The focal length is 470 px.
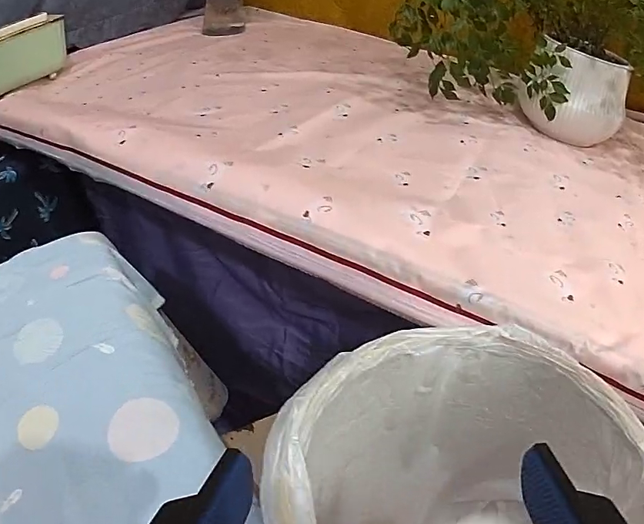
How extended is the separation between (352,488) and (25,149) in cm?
69.5

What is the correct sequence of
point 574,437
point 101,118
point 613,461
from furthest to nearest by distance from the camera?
point 101,118 > point 574,437 > point 613,461

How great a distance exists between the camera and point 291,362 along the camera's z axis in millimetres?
739

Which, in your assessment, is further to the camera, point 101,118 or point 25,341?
point 101,118

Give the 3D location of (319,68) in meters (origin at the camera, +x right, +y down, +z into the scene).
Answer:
(-0.011, -0.320, 0.741)

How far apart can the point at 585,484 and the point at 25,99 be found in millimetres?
892

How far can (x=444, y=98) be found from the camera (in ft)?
2.149

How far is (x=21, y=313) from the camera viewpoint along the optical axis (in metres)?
0.340

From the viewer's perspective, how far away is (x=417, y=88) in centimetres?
67.9

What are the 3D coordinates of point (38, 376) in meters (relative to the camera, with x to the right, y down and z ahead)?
(-0.209, 0.074, 0.292)

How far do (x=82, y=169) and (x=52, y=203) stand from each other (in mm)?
252

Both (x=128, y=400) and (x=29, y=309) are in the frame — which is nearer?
(x=128, y=400)

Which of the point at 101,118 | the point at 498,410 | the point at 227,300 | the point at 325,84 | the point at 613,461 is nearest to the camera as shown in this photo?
the point at 613,461

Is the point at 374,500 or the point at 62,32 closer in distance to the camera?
the point at 374,500

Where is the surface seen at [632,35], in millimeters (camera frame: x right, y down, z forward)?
(423, -344, 514)

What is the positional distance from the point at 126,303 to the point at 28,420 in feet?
0.411

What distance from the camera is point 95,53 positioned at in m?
0.821

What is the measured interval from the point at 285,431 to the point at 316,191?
8.43 inches

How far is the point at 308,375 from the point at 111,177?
1.426 ft

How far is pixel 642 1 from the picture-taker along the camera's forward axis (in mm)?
391

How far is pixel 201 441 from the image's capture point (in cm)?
26.8

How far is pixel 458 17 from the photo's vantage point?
1.540ft

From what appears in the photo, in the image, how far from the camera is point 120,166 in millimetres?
462
